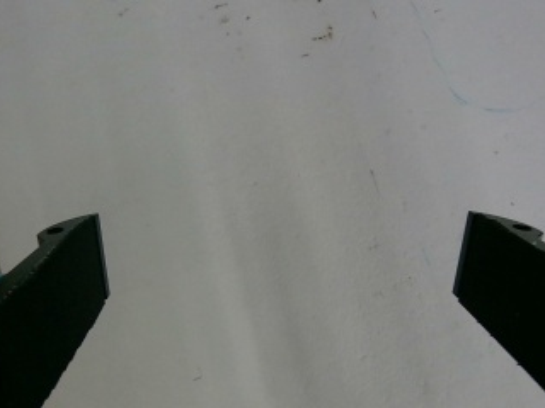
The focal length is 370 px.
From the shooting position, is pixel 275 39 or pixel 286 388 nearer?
pixel 286 388

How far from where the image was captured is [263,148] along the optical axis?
23.1 cm

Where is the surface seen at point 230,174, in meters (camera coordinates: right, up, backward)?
(-0.026, 0.018, -0.228)

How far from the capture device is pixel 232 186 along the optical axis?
0.747 ft

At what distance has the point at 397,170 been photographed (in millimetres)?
232

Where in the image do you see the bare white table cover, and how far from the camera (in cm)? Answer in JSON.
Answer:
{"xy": [263, 128], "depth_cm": 23.2}

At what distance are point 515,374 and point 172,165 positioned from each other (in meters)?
0.235

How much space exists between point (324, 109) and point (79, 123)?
0.515ft

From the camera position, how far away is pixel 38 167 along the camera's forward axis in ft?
0.736

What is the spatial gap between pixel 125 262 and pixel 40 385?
0.161 m

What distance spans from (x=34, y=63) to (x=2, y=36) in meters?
0.031

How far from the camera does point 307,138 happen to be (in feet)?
0.762

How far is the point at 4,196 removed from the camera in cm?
22.1

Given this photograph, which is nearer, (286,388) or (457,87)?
(286,388)

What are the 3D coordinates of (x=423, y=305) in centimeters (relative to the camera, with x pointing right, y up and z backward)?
(8.8, -5.9, -22.5)

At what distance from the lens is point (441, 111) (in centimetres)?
23.7

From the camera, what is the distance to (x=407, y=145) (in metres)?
0.234
